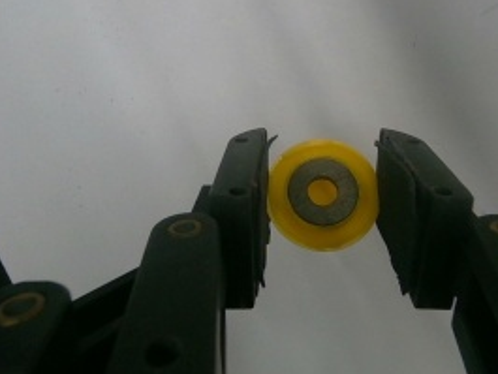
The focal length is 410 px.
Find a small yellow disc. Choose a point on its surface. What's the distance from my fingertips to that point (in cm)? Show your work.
Where the fingertips would meet: at (322, 177), depth: about 11.2 cm
Small yellow disc: at (322, 179), depth: about 8.7 cm
Ahead = object depth - fingertip depth = 8.7 - 11.2 = -2.5 cm
Right of the fingertips: about -0.2 cm
Down from the fingertips: about -0.1 cm
Distance = sqrt(ahead^2 + right^2 + down^2) = sqrt((-2.5)^2 + (-0.2)^2 + (-0.1)^2) = 2.5 cm
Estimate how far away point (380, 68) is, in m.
0.159
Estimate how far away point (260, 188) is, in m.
0.083
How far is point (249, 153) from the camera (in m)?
0.090
